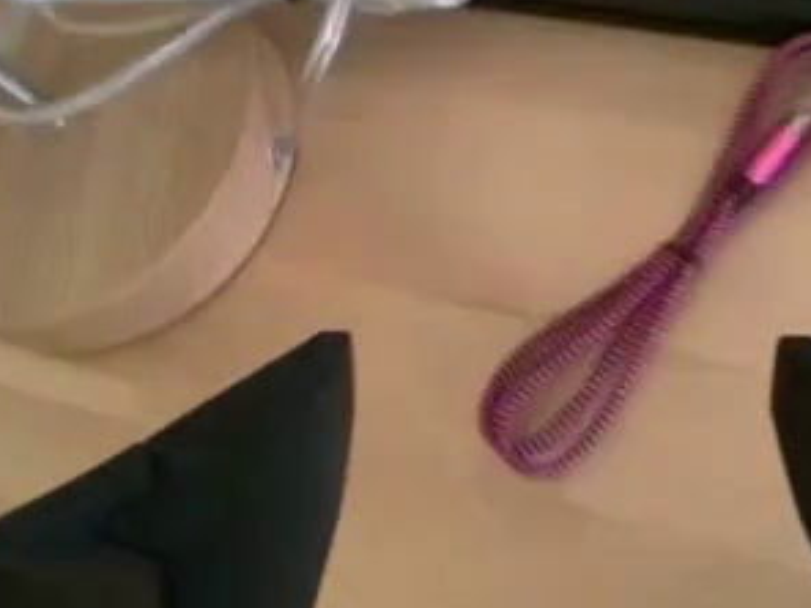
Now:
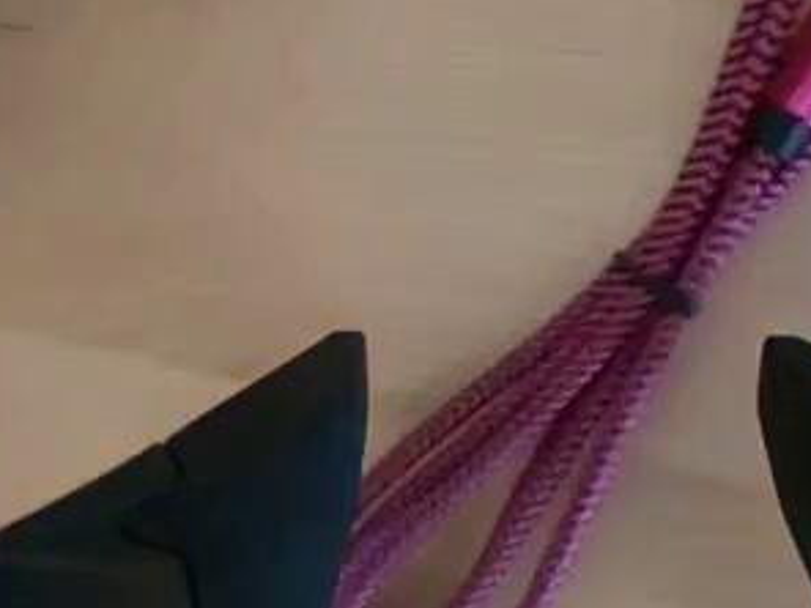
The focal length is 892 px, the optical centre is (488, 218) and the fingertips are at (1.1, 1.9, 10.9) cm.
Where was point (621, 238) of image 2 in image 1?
[662, 236]
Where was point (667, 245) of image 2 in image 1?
[687, 235]
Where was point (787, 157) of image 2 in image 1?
[745, 198]
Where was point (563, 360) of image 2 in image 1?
[630, 291]
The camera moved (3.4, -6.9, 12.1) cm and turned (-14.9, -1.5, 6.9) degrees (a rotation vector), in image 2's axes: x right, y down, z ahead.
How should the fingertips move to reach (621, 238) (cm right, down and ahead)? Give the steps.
Match in image 1: (662, 236)
Lens distortion: small
With the camera's turn undone = (662, 236) rotated by (14.9, 1.5, -6.9) degrees = (679, -24)
Parallax in y = -24 - 238 = -262 px
Pixels from centre = -24 - 218 = -242 px
Depth = (focal length * move down - pixels from centre * move ahead) / parallax = (892 * (-6.9) - (-242) * 12.1) / (-262) = (-6154.8 - (-2928.2)) / (-262) = -3226.6 / (-262) = 12.3 cm
Right of the camera = (x - centre x) * depth / focal length = (621 - 488) * 12.3 / 892 = 1.8 cm
Down from the camera = (y - centre y) * depth / focal length = (238 - 218) * 12.3 / 892 = 0.3 cm
Offset = (right, down, depth) - fingertips = (1.8, 0.3, 12.3) - (1.1, 1.9, 10.9) = (0.7, -1.6, 1.4) cm
Would closing now pinch that exact spot? no
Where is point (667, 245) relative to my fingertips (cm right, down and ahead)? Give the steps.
Match in image 1: (687, 235)
Lens distortion: small
With the camera's turn undone = (687, 235) rotated by (14.9, 1.5, -6.9) degrees = (705, -28)
Parallax in y = -28 - 245 = -273 px
Pixels from centre = -28 - 218 = -246 px
Depth = (focal length * move down - pixels from centre * move ahead) / parallax = (892 * (-6.9) - (-246) * 12.1) / (-273) = (-6154.8 - (-2976.6)) / (-273) = -3178.2 / (-273) = 11.6 cm
Right of the camera = (x - centre x) * depth / focal length = (667 - 488) * 11.6 / 892 = 2.3 cm
Down from the camera = (y - centre y) * depth / focal length = (245 - 218) * 11.6 / 892 = 0.4 cm
Offset = (right, down, depth) - fingertips = (2.3, 0.4, 11.6) - (1.1, 1.9, 10.9) = (1.2, -1.5, 0.7) cm
Would closing now pinch that exact spot? maybe
